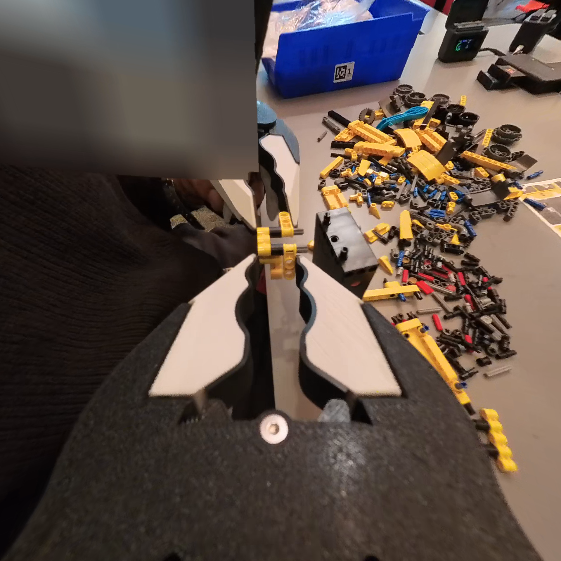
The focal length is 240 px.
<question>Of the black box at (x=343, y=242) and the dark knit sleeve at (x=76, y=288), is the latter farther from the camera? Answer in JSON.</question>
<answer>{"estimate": true}</answer>
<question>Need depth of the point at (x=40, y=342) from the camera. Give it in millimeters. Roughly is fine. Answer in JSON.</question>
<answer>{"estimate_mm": 156}</answer>
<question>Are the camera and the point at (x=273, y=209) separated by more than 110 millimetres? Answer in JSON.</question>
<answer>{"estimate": true}</answer>
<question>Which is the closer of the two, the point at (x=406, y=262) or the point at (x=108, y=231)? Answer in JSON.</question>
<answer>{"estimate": "point at (x=108, y=231)"}</answer>
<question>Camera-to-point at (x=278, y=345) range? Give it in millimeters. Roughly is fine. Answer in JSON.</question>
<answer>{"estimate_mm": 230}</answer>
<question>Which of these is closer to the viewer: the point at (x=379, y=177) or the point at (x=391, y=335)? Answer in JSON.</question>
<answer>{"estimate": "point at (x=391, y=335)"}</answer>
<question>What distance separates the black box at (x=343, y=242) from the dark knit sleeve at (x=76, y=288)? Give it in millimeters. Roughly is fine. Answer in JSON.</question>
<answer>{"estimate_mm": 208}</answer>
